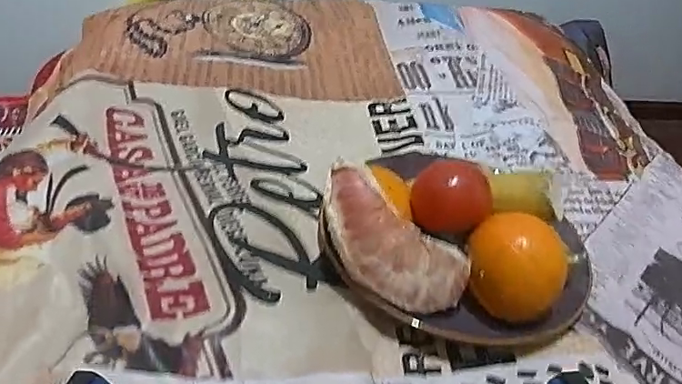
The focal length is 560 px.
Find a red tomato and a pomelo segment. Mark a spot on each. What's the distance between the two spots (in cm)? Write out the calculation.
Red tomato: at (452, 198), depth: about 32.4 cm
Pomelo segment: at (393, 251), depth: about 31.5 cm
Difference in the image plane: about 4.7 cm
Depth difference = 32.4 - 31.5 = 0.9 cm
Total distance = sqrt(difference in the image plane^2 + depth difference^2) = sqrt(4.7^2 + 0.9^2) = 4.8 cm
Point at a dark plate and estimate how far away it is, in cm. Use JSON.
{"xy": [576, 306], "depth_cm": 33.9}
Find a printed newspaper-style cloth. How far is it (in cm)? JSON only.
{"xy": [165, 219], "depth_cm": 38.9}
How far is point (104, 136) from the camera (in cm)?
44.8
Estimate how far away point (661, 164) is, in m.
0.514
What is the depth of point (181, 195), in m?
0.416
